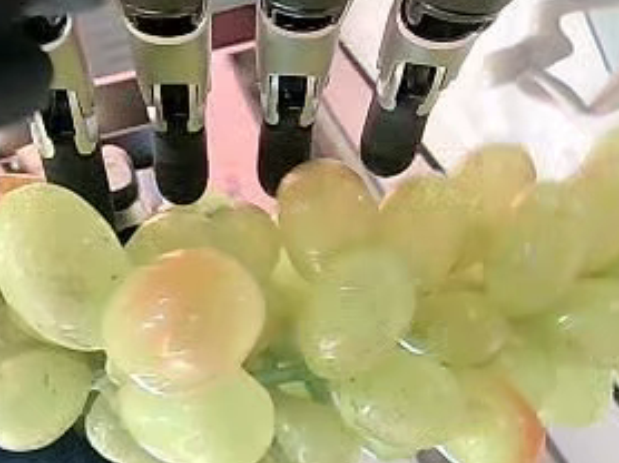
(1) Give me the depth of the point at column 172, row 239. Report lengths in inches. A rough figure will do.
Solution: 5
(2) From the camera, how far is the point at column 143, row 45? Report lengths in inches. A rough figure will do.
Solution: 5
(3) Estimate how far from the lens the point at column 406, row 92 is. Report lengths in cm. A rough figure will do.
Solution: 18
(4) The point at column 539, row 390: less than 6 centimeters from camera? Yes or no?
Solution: No.
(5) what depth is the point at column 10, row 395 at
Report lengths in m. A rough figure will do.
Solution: 0.13
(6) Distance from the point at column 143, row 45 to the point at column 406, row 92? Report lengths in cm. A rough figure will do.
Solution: 7
